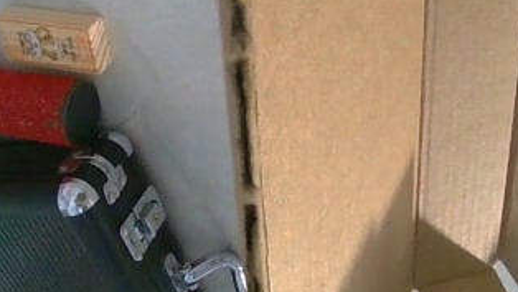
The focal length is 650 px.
Query: From what you can see, is the small wooden block at 55,37 too wide to fit between fingers opened to 2 centimeters?
(A) Yes (B) No
Result: (A) Yes
Query: Move the small wooden block at 55,37, not the camera: which way, horizontally, gets it centred in the image?
(A) left (B) right
Result: (B) right
Query: Toward the black case at 14,271, how far does the small wooden block at 55,37 need to go in each camera direction: left/right, up/down, forward/back?
(A) 4 centimeters to the left, then 14 centimeters up, then 5 centimeters forward (B) 4 centimeters to the left, then 14 centimeters down, then 5 centimeters forward (C) 4 centimeters to the right, then 14 centimeters down, then 5 centimeters forward (D) 4 centimeters to the right, then 14 centimeters up, then 5 centimeters forward
Result: (B) 4 centimeters to the left, then 14 centimeters down, then 5 centimeters forward
